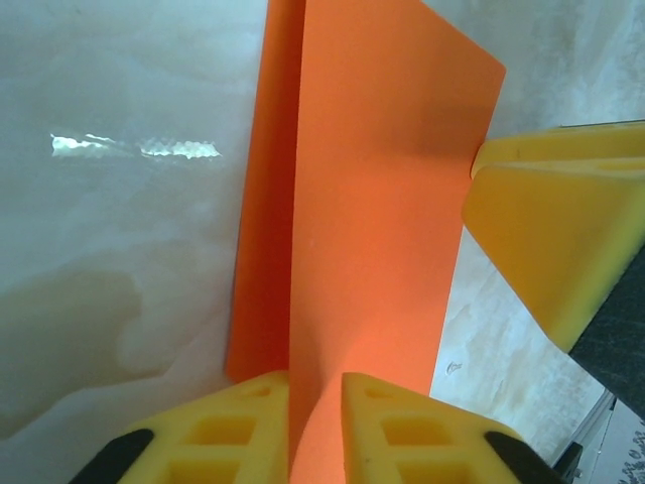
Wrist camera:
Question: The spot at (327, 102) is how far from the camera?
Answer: 9.2 cm

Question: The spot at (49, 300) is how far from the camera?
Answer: 6.7 cm

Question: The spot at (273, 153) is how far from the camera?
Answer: 8.7 cm

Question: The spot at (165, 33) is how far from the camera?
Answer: 6.8 cm

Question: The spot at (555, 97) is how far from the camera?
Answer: 17.8 cm

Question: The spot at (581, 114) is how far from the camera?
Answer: 20.4 cm

